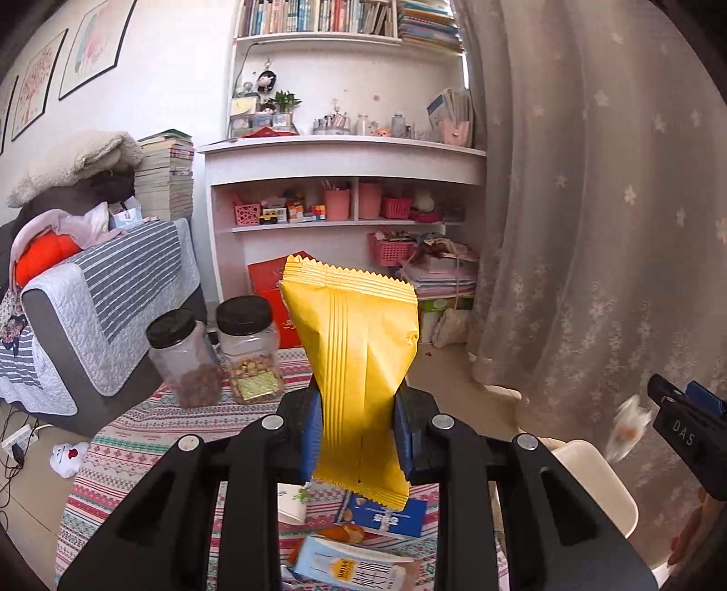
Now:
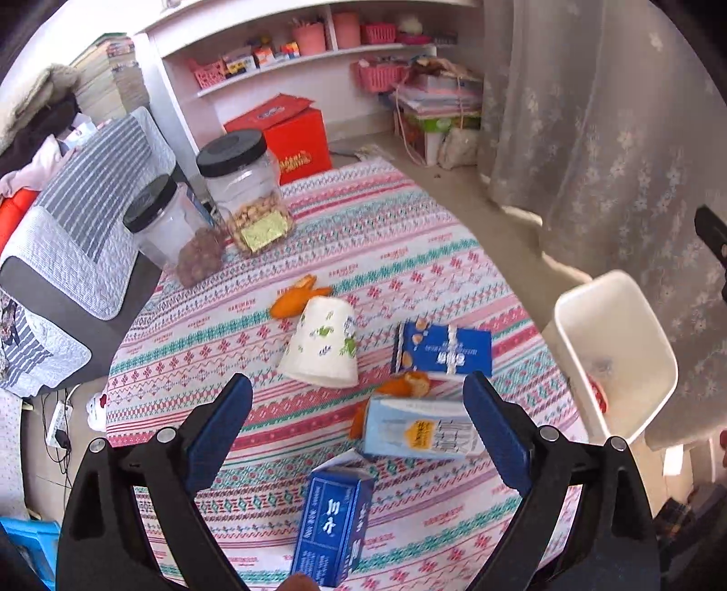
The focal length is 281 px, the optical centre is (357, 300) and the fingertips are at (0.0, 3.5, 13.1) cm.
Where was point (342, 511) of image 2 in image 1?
out of view
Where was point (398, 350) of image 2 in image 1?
[343, 506]
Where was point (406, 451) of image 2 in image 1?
[331, 579]
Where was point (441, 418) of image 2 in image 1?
[364, 560]
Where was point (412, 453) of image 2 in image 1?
[336, 582]
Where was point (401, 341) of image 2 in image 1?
[347, 500]
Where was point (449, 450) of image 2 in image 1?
[367, 585]
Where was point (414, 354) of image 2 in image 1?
[355, 511]
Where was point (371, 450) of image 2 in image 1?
[302, 572]
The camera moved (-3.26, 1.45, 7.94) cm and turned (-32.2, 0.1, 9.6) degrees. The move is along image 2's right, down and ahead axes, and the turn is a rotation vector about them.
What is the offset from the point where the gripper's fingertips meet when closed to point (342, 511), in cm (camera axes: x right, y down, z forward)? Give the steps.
Match in image 1: out of view, so can't triangulate
Depth: about 17.1 cm
Right of the camera: about -1.2 cm
Down from the camera: about 16.2 cm
From the fingertips = (right, down, depth) - fingertips = (-1.2, 16.2, 17.1) - (0.0, 3.5, 13.1) = (-1.2, 12.7, 4.0) cm
Between the fingers? no
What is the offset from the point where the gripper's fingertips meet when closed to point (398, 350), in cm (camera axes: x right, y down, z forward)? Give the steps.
Match in image 1: (343, 506)
Lens distortion: too large to triangulate
Depth: about 29.0 cm
Right of the camera = (x - centre x) * depth / focal length = (398 - 357) * 29.0 / 281 = 4.2 cm
Down from the camera = (y - centre y) * depth / focal length = (350 - 300) * 29.0 / 281 = 5.2 cm
From the fingertips = (right, down, depth) - fingertips = (4.2, 5.2, 29.0) - (0.0, 3.5, 13.1) = (4.2, 1.7, 15.9) cm
Between the fingers? no
